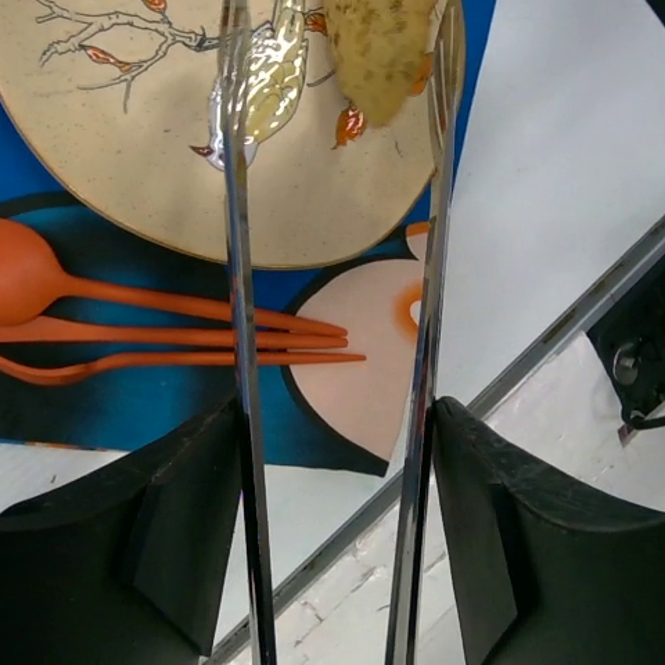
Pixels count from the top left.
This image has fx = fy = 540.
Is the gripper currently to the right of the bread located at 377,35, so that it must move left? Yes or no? no
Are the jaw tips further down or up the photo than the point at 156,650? up
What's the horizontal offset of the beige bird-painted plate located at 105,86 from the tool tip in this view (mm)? 95 mm left
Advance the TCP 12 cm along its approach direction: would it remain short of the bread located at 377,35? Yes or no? yes
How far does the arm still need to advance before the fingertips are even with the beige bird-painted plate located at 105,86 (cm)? roughly 13.1 cm
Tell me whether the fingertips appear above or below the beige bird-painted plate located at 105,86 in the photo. below
